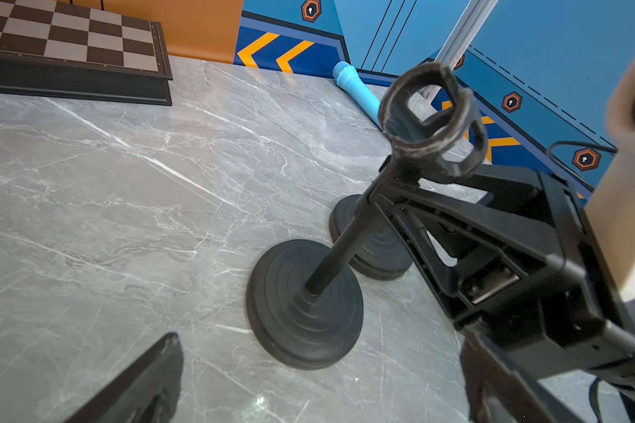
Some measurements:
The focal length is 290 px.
Straight-line range from the fingertips to the black pole: 87 mm.
Relative to the gripper, the base disc at (308, 330) is on the left.
